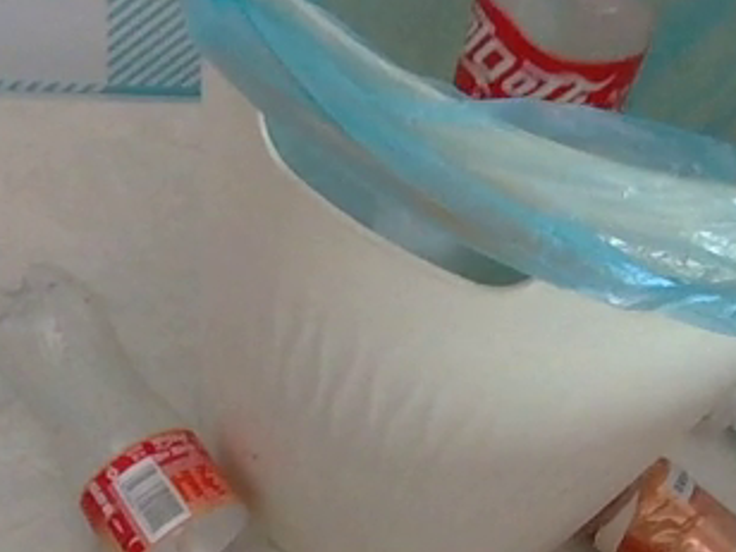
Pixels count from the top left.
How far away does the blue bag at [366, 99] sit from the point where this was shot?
about 8.6 inches
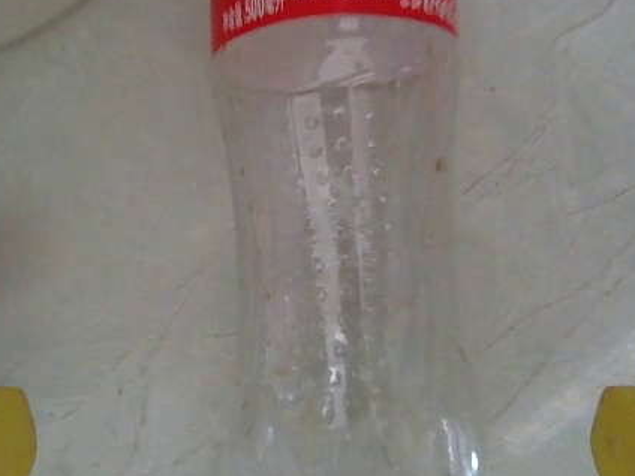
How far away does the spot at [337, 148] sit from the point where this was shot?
about 5.3 inches
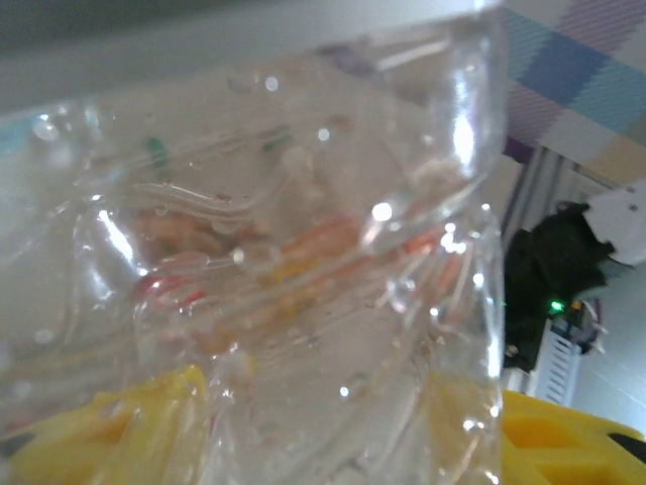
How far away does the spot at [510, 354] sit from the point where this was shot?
about 17.9 inches
